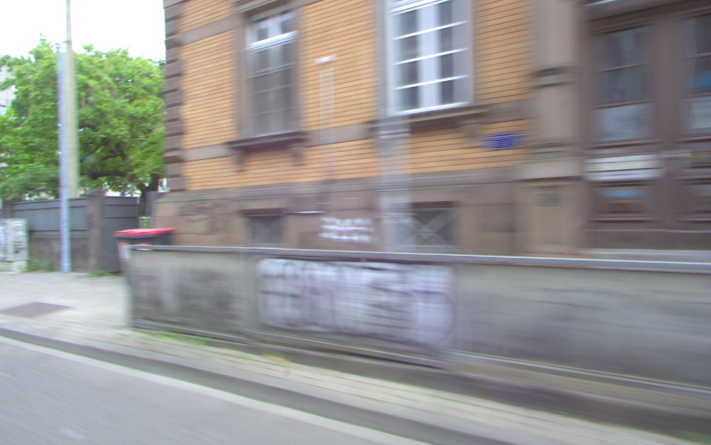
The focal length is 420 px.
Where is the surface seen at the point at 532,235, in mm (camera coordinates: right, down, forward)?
(2164, 153, 5174)

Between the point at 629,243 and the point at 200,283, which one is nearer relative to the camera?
the point at 200,283

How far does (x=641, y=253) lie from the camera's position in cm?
521

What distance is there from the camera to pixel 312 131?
7.21 metres

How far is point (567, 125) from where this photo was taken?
5142 mm

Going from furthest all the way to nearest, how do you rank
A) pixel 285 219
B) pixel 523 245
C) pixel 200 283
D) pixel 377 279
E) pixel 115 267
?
1. pixel 115 267
2. pixel 285 219
3. pixel 523 245
4. pixel 200 283
5. pixel 377 279

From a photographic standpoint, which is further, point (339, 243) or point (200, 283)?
point (339, 243)

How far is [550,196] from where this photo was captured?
5092mm

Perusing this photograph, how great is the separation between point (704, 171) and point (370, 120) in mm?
4341

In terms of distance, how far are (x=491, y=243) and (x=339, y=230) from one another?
2.36m

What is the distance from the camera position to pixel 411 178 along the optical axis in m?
6.35

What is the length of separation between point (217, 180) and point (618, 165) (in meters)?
6.84

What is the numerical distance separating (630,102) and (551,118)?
4.35 feet

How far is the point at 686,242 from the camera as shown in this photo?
528 cm

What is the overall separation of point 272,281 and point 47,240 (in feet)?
33.3

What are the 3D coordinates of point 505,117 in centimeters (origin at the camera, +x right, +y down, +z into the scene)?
(206, -138, 577)

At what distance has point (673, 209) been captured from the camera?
533cm

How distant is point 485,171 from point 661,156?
2.14 m

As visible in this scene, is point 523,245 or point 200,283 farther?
point 523,245

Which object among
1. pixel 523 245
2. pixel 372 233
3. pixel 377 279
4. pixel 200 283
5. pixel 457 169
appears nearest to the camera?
pixel 377 279

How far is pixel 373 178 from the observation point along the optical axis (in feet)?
21.9

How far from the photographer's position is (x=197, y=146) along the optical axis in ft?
28.3

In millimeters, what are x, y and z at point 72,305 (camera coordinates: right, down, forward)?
(-4628, 1300, 6804)
